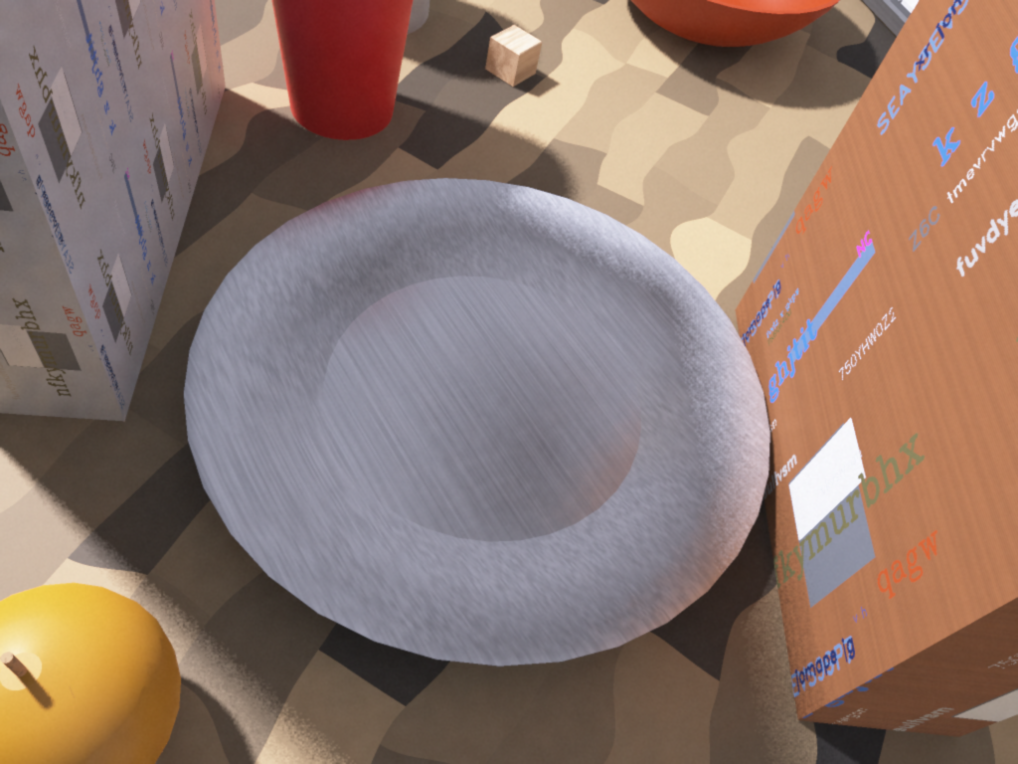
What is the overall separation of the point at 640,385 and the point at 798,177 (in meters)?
0.19

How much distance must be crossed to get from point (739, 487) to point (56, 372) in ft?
0.78

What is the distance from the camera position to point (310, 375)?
0.31 m

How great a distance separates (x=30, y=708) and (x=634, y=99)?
405 mm

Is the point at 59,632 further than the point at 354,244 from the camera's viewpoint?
No

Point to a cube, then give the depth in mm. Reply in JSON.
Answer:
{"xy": [513, 55], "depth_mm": 435}

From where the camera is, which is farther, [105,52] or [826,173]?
[826,173]

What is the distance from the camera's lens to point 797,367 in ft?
0.99

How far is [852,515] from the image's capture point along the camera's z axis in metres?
0.25

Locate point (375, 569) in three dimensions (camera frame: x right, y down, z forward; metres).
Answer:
(-0.043, 0.060, 0.260)

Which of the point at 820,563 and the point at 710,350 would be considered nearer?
the point at 820,563

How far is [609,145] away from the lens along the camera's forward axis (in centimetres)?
43.2

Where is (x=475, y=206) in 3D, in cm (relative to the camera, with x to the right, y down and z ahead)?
(-1.5, -7.9, 36.5)

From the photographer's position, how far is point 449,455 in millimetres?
299

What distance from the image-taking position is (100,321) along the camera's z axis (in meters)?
0.26

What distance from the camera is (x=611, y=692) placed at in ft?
0.86

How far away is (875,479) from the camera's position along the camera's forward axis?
0.792 ft

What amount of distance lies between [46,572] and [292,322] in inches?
4.70
